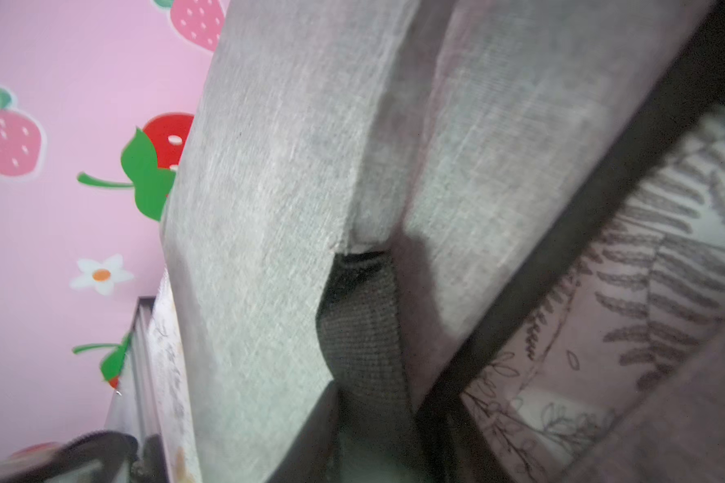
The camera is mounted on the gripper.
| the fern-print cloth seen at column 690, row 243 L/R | Right |
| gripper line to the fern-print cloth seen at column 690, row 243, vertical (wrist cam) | 6cm up |
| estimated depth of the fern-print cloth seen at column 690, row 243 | 6cm |
